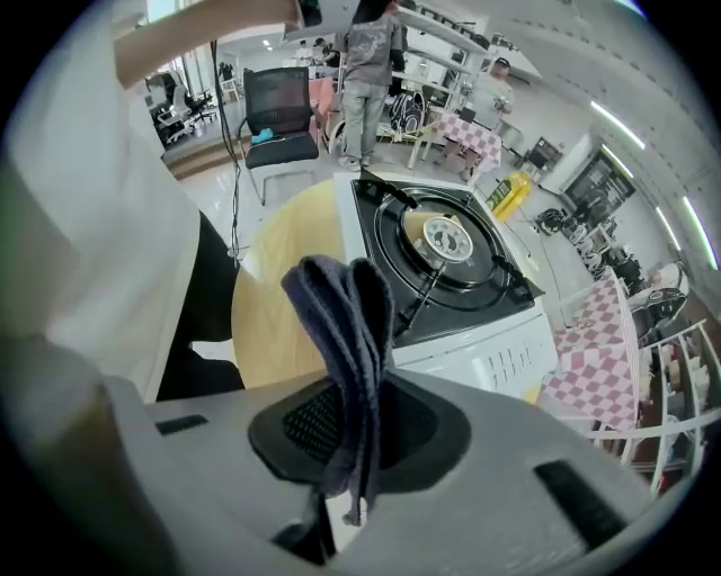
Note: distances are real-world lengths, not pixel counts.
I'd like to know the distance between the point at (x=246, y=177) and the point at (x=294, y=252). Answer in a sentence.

Measured in 3D, the distance from the point at (x=246, y=177) to the point at (x=294, y=252) is 1880 mm.

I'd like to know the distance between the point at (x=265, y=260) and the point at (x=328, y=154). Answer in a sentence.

Measured in 3D, the distance from the point at (x=265, y=260) to the point at (x=328, y=154) is 2110 mm.

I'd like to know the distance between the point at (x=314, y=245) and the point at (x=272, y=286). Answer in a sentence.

Measured in 3D, the distance from the point at (x=314, y=245) to the point at (x=272, y=286) is 84 mm.

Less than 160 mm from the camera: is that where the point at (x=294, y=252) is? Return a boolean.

False

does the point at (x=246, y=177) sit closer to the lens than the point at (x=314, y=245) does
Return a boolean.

False

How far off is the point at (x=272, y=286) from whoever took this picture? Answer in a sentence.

Relative to the camera, the point at (x=272, y=286) sits at a depth of 210 mm.

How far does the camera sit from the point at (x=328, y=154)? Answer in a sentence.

The camera depth at the point at (x=328, y=154) is 1706 mm.

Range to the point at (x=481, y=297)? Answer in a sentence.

The camera sees the point at (x=481, y=297) at a depth of 162 mm.

